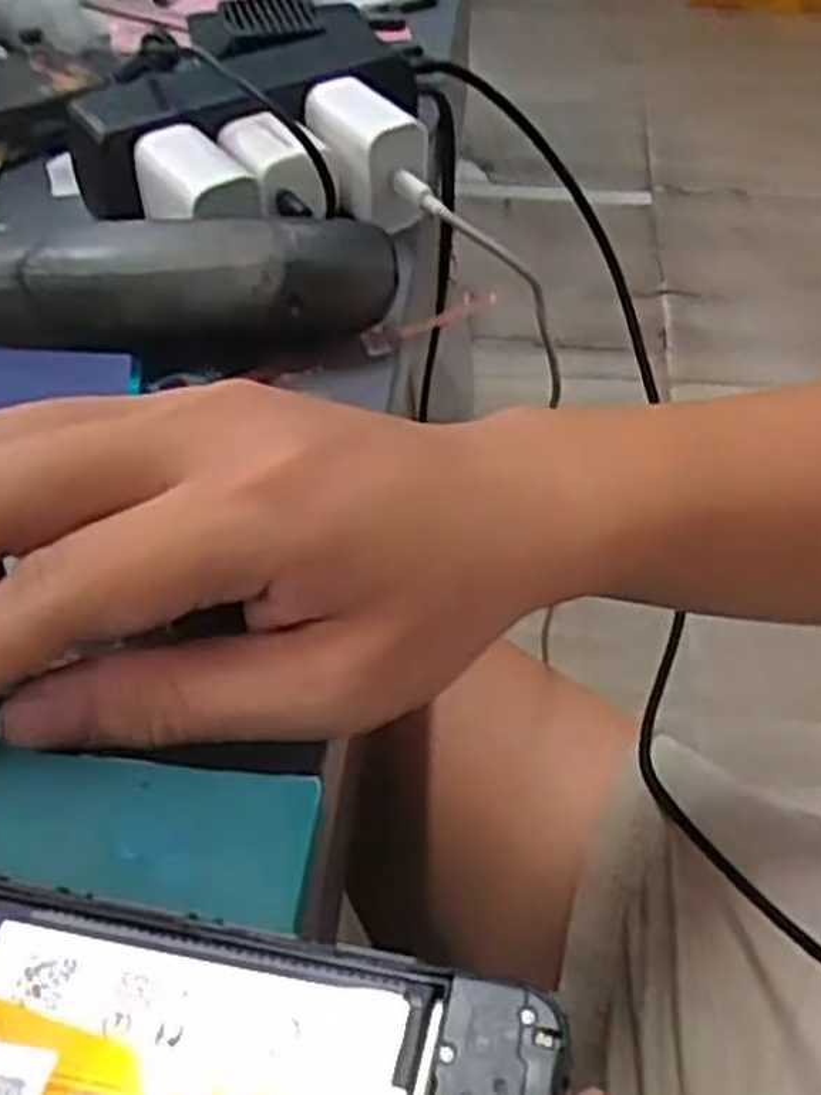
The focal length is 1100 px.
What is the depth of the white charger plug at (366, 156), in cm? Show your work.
Edges: (339, 78), (410, 227)
True size ≈ 6.2 cm
Apparent size = sqrt((410 - 339)^2 + (227 - 78)^2) = 165 px
Depth = focal length * true size / apparent size = 1100 * 6.2 / 165 = 41.3 cm
